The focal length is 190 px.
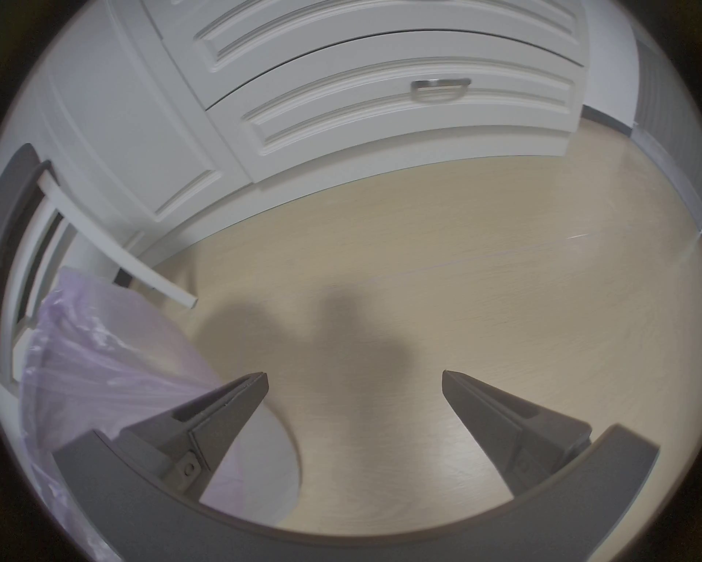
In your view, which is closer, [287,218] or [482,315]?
[482,315]

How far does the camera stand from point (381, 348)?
0.684 feet

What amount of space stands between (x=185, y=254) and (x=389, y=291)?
0.64 meters

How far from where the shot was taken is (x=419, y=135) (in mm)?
297

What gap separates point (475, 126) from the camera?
26.5 centimetres

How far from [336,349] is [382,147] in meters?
0.37

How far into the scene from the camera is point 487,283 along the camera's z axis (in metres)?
0.21

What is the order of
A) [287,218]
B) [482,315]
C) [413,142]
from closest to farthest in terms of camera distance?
1. [482,315]
2. [413,142]
3. [287,218]

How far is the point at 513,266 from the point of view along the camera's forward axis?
20.5 centimetres

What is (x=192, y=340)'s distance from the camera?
0.971 ft

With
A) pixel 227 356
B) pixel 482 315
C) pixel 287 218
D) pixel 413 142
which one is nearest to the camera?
pixel 482 315

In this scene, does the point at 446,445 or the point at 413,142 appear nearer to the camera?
the point at 446,445

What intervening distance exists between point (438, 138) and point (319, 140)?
0.765 feet

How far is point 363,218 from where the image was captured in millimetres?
321

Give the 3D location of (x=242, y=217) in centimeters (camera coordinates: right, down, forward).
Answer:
(-28.4, -16.7, 43.9)

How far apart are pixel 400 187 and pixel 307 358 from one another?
1.099 ft

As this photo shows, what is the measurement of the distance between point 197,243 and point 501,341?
74.8 cm

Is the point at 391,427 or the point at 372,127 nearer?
the point at 391,427

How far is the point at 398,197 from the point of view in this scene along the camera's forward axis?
326mm

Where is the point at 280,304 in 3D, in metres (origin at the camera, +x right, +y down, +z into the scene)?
(-0.109, 0.036, 0.280)

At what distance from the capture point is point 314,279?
286 millimetres

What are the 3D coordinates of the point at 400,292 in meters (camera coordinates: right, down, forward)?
(0.062, 0.014, 0.236)

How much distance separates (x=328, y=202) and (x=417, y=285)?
0.26 m
